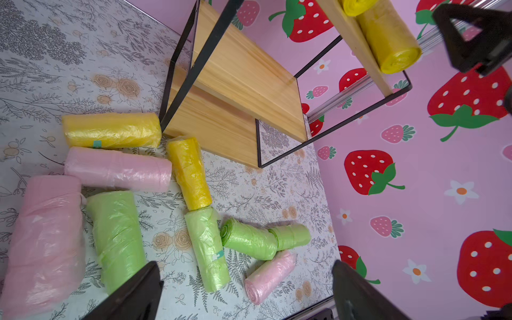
**If the gripper's shell got scuffed by the yellow roll at (102, 130), which side, left or right in the camera's view, would the scuff least likely be on?**
right

**To set a cup down as far from the green roll at (111, 207) as possible, which side of the image should it go on, right or left?**
right

**If this photo were printed on thin paper and viewed from the front, which side would the pink roll at (107, 169) be on, left or right?**
left

**Does the right side of the frame lie nearer to the green roll at (111, 207) than the left side does?**
no

**Which way should the gripper move sideways to bump into the yellow roll at (102, 130), left or right, from the camera's view?**
left

